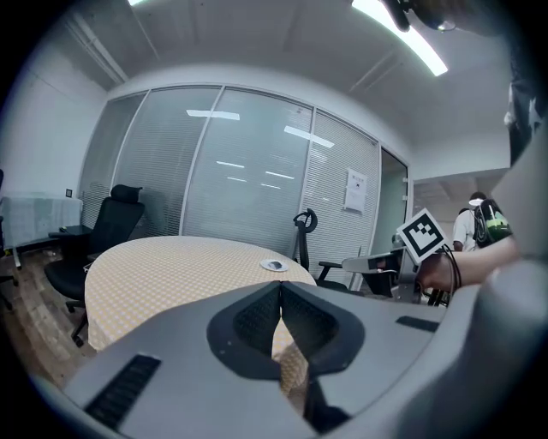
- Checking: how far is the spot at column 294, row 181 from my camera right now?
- It's roughly 4.0ft from the lens.
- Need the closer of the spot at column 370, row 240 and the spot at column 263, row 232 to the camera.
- Closer: the spot at column 263, row 232
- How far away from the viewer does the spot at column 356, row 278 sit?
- 4.8ft or so.
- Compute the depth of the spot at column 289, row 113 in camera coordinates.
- I'd say 3.9ft.
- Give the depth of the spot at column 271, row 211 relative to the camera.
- 4.0ft.
